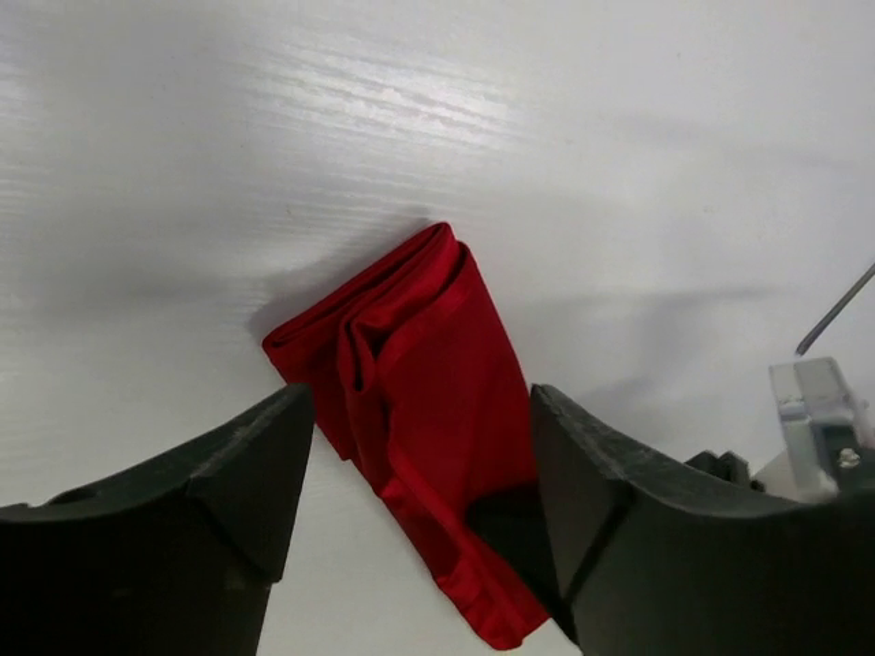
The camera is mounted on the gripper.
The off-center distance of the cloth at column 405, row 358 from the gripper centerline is 0.8 centimetres to the left.
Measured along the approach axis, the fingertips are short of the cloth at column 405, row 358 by 4.5 centimetres.
